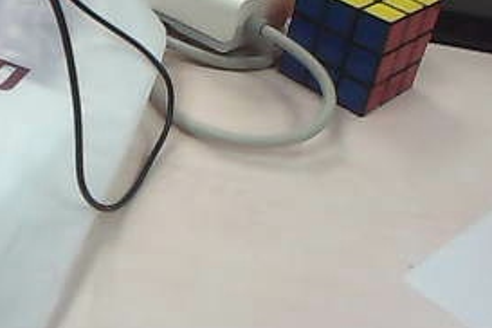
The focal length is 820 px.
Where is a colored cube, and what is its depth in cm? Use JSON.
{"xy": [363, 18], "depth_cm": 41.8}
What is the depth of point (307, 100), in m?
0.446
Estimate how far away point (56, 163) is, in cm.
32.9
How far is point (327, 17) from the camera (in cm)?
43.3
